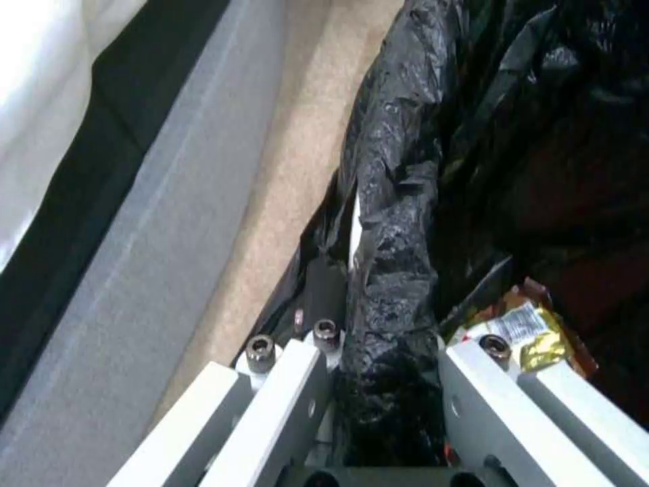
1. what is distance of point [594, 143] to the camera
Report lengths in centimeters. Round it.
17 cm
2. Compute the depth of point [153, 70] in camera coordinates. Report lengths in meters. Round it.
0.40 m
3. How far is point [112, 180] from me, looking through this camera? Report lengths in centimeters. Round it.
37 cm
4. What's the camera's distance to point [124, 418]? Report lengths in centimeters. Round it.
41 cm
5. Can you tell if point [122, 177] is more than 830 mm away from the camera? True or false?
false
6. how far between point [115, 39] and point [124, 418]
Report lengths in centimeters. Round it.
34 cm
